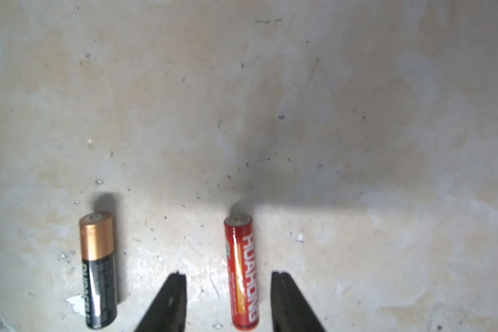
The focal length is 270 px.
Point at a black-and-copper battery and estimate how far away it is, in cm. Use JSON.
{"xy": [96, 224], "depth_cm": 12.1}
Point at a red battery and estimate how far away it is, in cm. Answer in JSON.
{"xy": [239, 231], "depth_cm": 12.1}
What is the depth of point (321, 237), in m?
0.132
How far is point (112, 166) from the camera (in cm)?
13.0
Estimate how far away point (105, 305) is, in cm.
12.5
